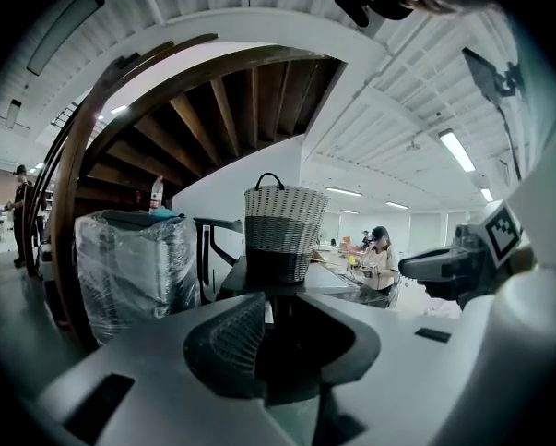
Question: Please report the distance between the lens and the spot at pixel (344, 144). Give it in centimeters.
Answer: Depth: 216.5 centimeters.

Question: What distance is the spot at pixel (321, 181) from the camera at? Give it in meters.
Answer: I'd estimate 3.938 meters.

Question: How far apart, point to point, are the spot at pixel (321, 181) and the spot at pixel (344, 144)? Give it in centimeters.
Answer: ~178.4 centimeters

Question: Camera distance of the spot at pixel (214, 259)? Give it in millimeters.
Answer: Approximately 1344 millimeters.

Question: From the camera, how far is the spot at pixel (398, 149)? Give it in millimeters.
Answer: The camera is 1821 millimeters from the spot at pixel (398, 149).

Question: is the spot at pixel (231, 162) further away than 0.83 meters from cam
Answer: yep

